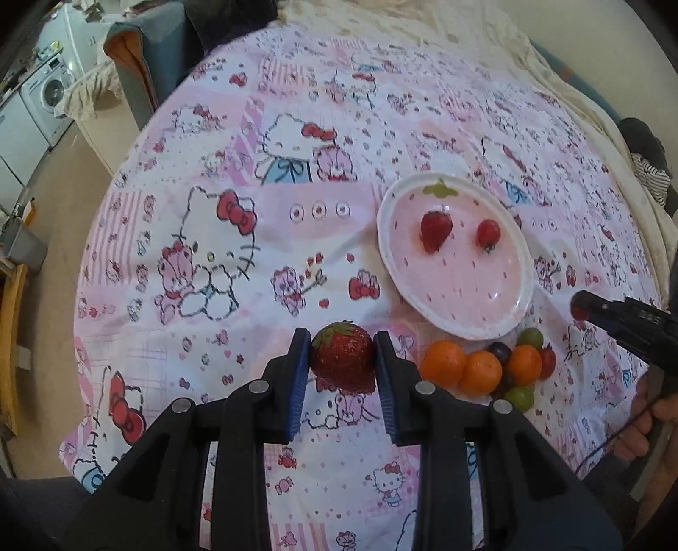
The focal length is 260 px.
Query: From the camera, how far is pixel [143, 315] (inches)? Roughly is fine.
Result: 7in.
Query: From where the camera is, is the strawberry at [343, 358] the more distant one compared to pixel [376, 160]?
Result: Nope.
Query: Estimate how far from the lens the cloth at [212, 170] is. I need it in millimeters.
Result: 230mm.
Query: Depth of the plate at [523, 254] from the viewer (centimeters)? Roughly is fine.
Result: 26cm.
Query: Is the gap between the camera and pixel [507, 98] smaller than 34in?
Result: Yep.
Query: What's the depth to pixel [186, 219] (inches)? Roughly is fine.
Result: 8in.
